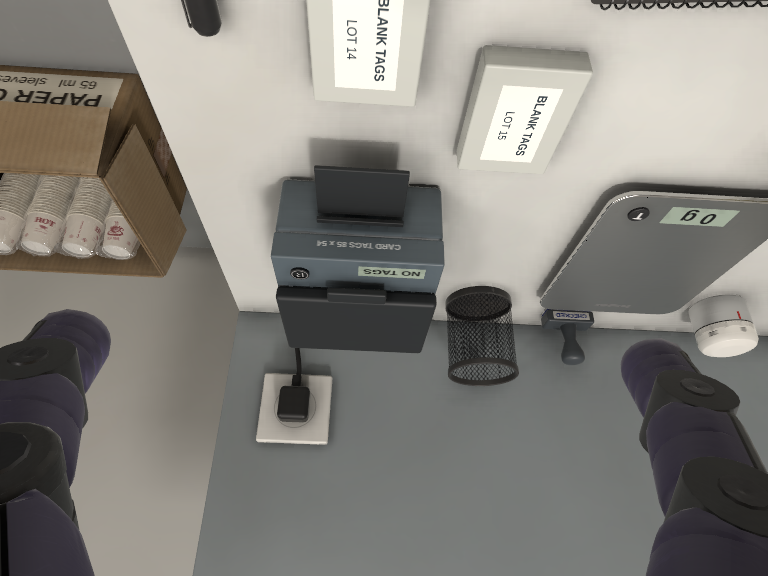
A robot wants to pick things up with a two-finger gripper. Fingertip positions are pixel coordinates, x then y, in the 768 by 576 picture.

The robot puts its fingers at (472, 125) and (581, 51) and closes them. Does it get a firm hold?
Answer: No

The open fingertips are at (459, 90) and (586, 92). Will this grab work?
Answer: Yes

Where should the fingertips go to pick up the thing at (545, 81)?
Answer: [[454, 106], [576, 113]]

